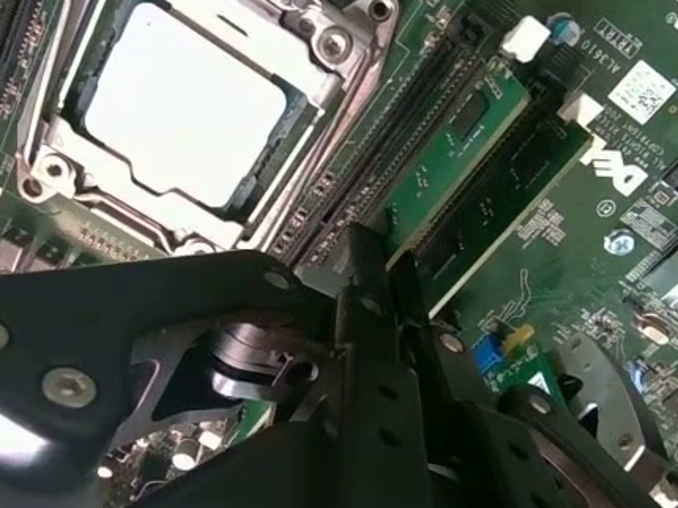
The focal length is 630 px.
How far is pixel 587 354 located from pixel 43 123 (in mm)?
157

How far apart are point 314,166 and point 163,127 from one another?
0.135ft

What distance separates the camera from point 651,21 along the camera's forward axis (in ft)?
0.509

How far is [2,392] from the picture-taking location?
6.8 centimetres

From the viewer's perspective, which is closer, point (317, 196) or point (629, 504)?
point (629, 504)

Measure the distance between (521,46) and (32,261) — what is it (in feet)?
0.490

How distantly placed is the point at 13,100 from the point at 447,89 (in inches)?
4.56

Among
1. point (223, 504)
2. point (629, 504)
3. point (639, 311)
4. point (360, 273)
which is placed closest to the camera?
point (223, 504)

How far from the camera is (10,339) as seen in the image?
0.075 m

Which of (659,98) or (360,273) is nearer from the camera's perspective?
(360,273)

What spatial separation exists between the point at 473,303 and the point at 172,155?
0.099m

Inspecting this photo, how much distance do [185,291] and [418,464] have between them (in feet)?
0.152

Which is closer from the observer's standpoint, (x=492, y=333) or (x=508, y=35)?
(x=508, y=35)

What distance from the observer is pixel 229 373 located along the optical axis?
11.1 cm

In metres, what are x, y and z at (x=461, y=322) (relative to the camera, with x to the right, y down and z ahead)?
(0.038, 0.022, 0.197)

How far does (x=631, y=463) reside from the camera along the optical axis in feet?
0.431

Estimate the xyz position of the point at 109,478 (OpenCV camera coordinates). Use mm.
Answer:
(-85, 83, 225)

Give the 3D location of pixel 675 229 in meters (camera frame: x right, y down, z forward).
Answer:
(0.096, -0.007, 0.180)

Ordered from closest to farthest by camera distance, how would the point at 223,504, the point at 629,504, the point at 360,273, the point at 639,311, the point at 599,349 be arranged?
the point at 223,504
the point at 629,504
the point at 360,273
the point at 599,349
the point at 639,311

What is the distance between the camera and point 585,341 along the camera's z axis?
166mm

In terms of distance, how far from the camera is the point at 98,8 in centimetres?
15.4

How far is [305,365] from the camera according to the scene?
0.386 feet

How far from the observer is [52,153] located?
6.70 inches
